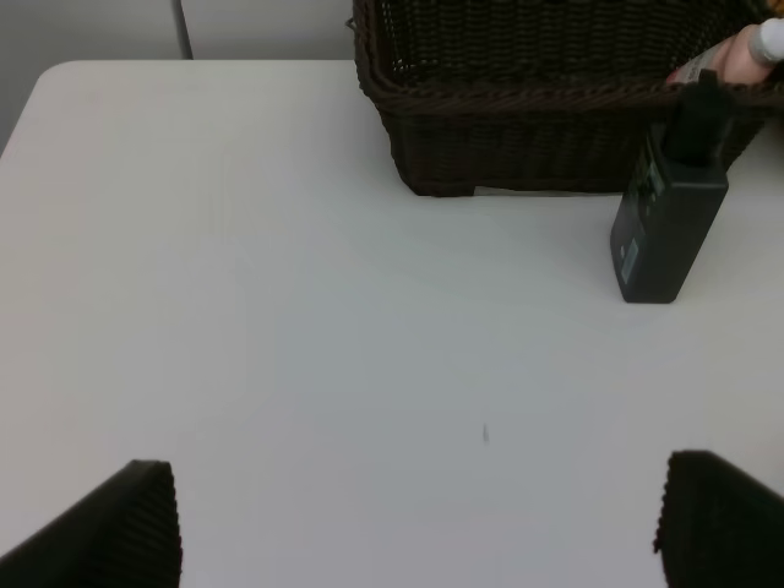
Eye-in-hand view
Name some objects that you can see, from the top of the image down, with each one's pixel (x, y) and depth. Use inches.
pink bottle: [749, 56], 19.2 in
dark brown wicker basket: [513, 94], 18.0 in
black rectangular bottle: [678, 186], 15.9 in

